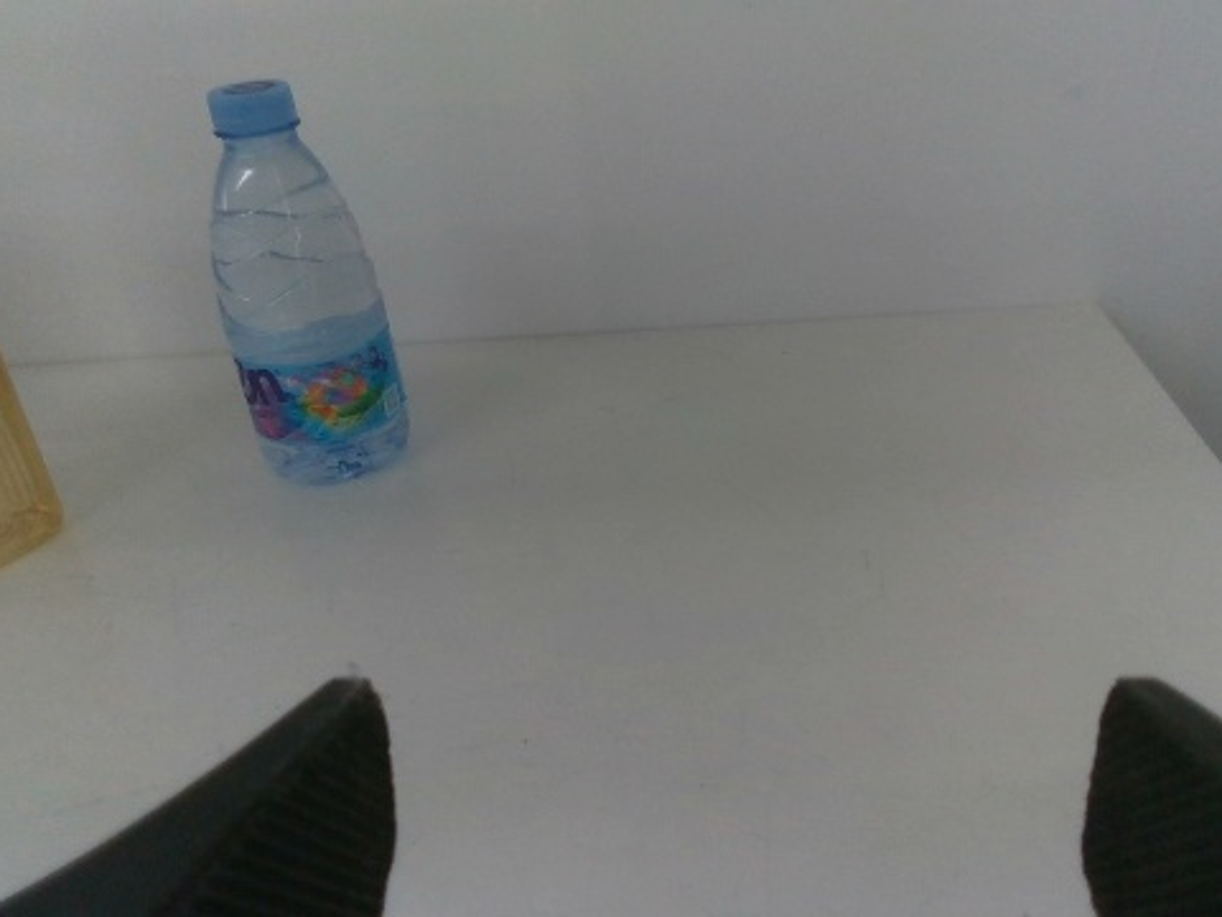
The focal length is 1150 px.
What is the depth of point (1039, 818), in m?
0.325
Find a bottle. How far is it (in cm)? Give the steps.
Position in the image: (299, 291)
Opposite edges: (237, 85), (349, 477)
Apparent size = √((349 - 237)² + (477 - 85)²) = 408 px
Real size ≈ 16.8 cm
Distance = focal length · real size / apparent size = 1150 · 16.8 / 408 = 47.4 cm
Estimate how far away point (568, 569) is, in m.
0.449
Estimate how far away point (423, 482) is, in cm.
51.4
